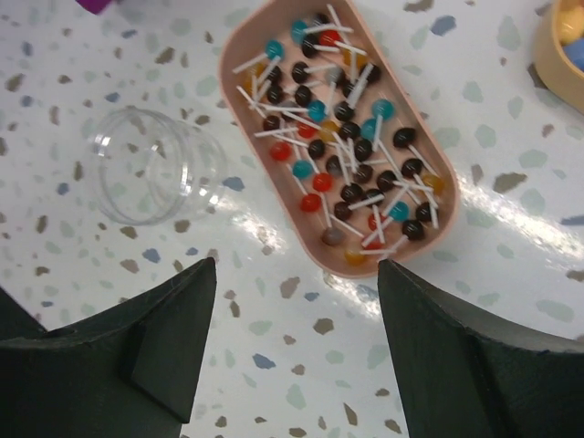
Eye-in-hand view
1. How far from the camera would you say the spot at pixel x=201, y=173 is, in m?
The depth is 0.301 m.
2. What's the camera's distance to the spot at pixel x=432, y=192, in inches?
The camera is 9.1 in from the spot at pixel x=432, y=192.
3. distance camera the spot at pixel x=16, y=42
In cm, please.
The depth is 35.9 cm.
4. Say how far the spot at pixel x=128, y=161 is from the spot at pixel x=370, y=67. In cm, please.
Close to 22.5 cm.
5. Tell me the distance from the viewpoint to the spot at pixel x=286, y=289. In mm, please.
282 mm, roughly.
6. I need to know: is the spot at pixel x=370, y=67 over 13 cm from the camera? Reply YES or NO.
YES
